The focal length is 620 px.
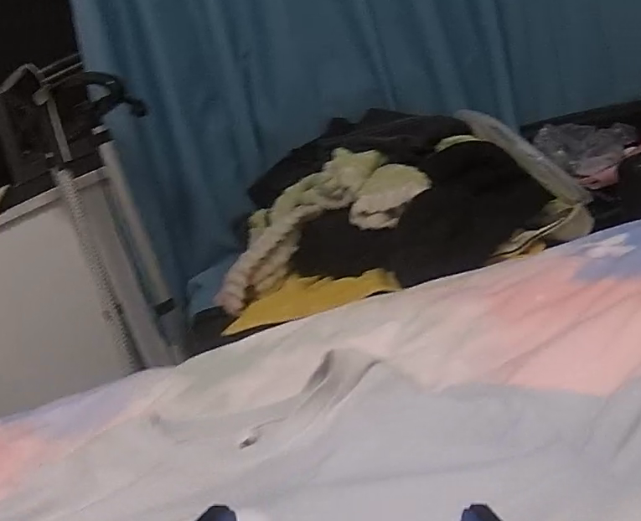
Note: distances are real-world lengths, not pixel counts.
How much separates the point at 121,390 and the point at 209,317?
0.667 meters

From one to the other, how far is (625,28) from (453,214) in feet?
3.175

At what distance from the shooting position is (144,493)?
469mm

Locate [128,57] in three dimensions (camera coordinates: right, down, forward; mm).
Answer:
(-484, -531, 1493)

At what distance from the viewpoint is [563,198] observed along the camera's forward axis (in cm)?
125.0

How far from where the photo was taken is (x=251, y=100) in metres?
1.586

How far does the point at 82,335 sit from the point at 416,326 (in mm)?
1369

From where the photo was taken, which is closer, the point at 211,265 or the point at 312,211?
the point at 312,211

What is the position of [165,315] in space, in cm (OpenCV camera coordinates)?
(-34.7, 11.6, 137.2)

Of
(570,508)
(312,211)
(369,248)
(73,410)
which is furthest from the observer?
(312,211)

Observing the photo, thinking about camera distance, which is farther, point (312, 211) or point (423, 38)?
point (423, 38)

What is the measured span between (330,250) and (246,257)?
0.178 meters

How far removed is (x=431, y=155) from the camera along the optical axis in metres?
1.310

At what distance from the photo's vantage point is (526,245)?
1180 millimetres

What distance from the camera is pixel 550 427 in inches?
15.11

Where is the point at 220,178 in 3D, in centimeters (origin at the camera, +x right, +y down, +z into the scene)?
(-26.0, -21.8, 162.2)

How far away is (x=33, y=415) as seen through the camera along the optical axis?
0.663 metres

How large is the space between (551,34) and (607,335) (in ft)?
4.440

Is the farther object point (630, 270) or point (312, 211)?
point (312, 211)

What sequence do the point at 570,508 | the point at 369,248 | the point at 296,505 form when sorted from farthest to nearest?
the point at 369,248, the point at 296,505, the point at 570,508

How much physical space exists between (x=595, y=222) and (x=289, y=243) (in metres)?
0.647

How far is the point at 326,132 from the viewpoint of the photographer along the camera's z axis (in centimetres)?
161.9

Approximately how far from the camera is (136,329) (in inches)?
57.96
